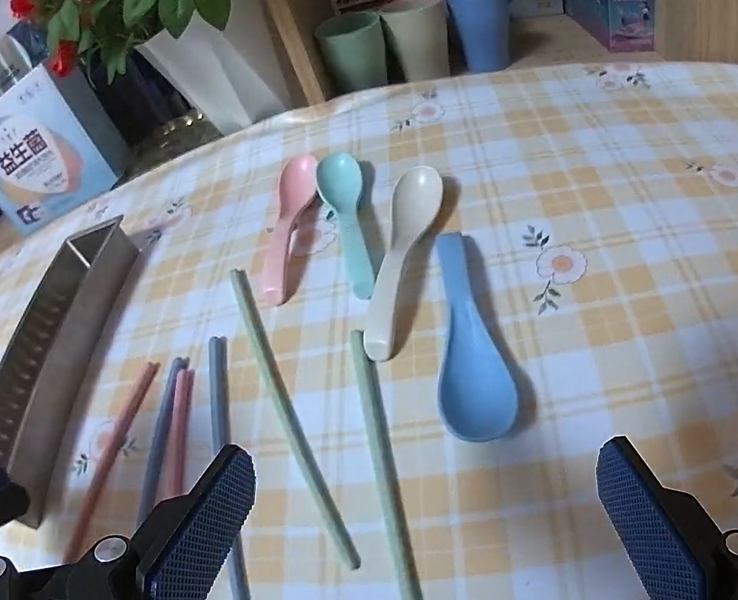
Estimate the distance between the camera and point x=98, y=320.
about 356 millimeters
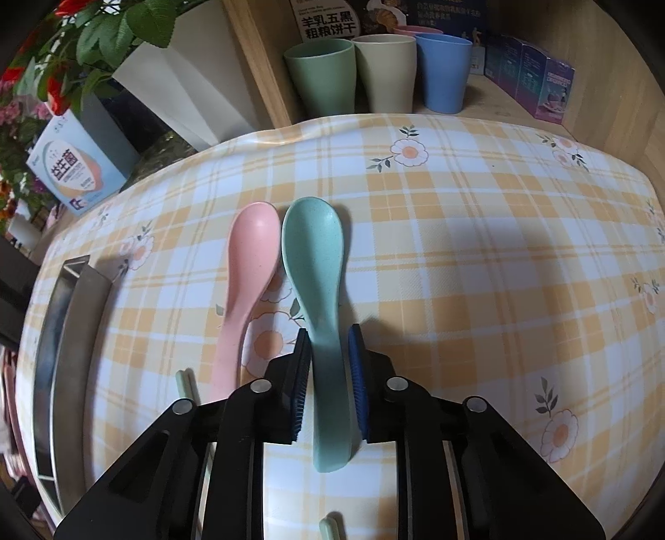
Estimate the distance between the camera and point x=441, y=232.
about 147 millimeters
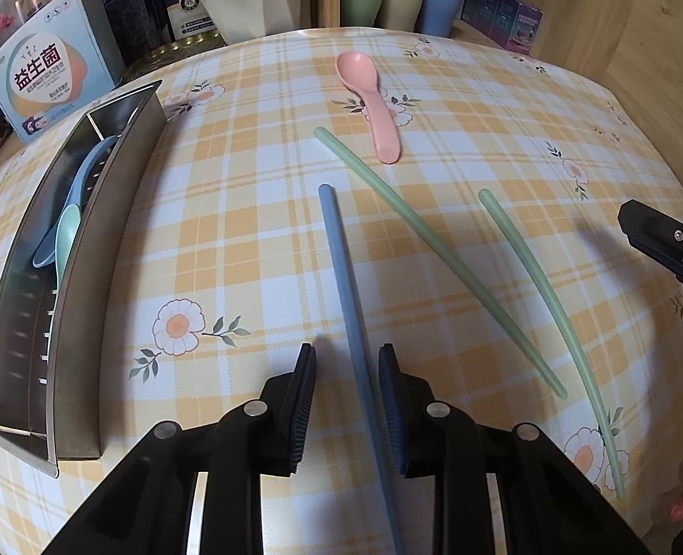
Estimate the distance between the camera and point x=448, y=323.
about 138 millimeters
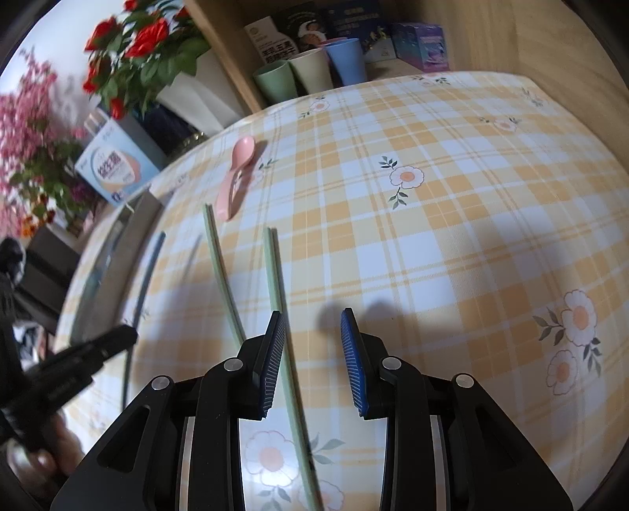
Estimate the distance between the camera and point x=448, y=330.
about 116 millimeters
